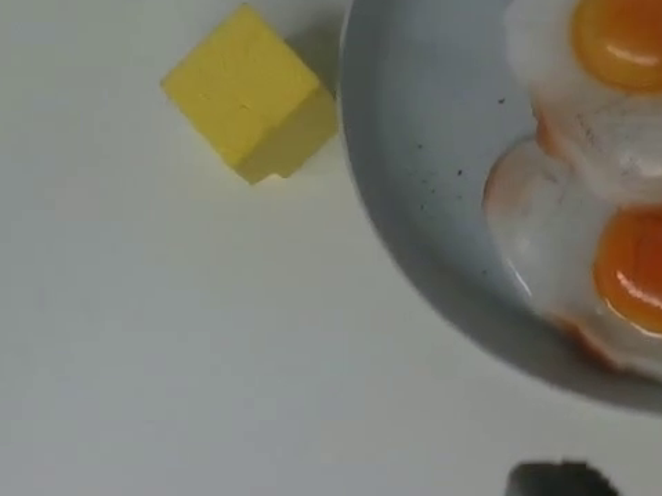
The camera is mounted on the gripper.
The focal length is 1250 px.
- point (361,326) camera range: 359 millimeters
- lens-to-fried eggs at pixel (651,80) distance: 333 millimeters
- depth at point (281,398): 359 millimeters
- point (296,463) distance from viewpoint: 354 millimeters
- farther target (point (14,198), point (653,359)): point (14,198)
